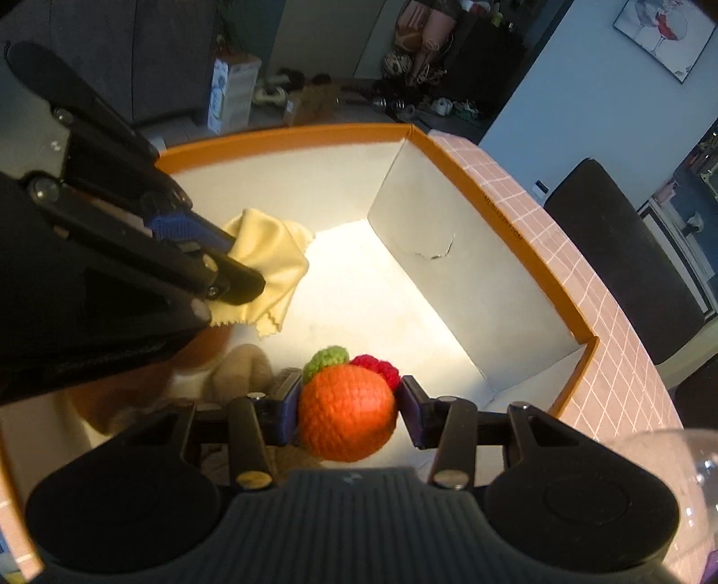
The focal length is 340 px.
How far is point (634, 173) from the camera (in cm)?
111.3
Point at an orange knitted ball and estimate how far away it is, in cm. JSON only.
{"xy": [346, 413], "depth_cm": 10.8}
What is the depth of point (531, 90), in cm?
131.5
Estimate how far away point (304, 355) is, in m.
0.232
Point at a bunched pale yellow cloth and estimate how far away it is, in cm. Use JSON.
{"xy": [269, 252], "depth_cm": 14.8}
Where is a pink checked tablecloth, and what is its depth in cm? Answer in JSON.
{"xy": [606, 315], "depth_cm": 43.1}
